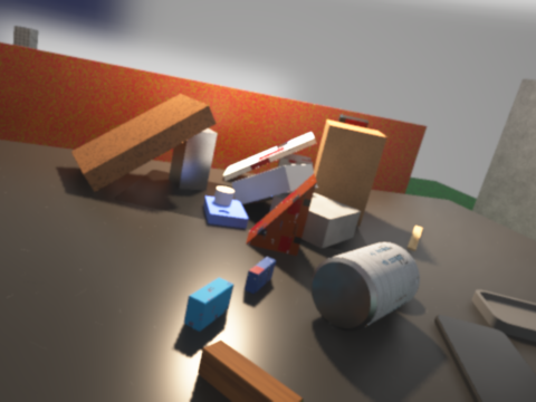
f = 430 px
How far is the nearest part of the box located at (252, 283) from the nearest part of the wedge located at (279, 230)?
8.4 cm
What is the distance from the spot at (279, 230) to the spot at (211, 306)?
22.3 cm
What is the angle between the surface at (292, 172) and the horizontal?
59°
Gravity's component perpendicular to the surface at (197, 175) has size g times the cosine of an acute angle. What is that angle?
90°
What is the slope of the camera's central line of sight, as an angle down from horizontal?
16°
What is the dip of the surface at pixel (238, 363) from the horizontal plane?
0°
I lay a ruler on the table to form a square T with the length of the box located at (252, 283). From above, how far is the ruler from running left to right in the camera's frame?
19°
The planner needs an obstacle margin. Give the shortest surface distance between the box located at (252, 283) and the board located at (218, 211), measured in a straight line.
14.9 cm
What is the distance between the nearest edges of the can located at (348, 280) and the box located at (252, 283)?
5.3 cm
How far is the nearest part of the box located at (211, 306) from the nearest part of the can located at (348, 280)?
8.6 cm
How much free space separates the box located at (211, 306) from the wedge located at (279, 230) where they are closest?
17.4 cm
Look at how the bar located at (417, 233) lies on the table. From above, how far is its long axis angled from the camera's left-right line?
67°
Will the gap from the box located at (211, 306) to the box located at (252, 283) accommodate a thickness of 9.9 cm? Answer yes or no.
no
